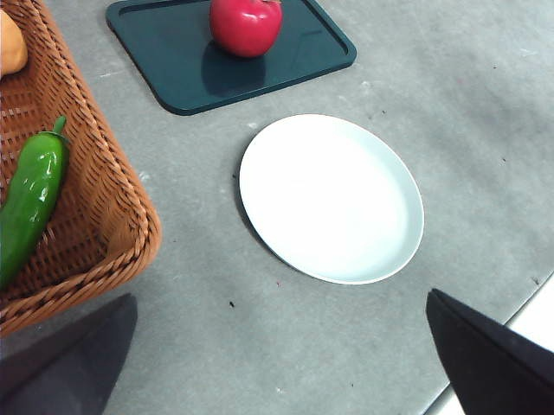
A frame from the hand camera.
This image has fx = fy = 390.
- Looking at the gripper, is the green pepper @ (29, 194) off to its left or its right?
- left
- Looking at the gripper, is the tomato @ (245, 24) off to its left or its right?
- left
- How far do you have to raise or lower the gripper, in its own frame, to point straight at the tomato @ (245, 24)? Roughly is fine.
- It's 11 centimetres up.
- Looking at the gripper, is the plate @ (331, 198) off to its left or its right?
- right
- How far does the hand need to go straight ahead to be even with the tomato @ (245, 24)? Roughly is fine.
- I'd say 34 centimetres.
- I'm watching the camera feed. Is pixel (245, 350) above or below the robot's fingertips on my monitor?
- In the photo, pixel (245, 350) is below the robot's fingertips.
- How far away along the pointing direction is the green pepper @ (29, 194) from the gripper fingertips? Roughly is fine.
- 15 centimetres along the approach axis.
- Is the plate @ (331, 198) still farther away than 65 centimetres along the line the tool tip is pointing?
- no
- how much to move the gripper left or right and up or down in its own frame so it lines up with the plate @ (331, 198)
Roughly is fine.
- Move 5 centimetres right and 6 centimetres down.
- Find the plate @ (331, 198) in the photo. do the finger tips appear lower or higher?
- In the photo, the finger tips appear lower than the plate @ (331, 198).
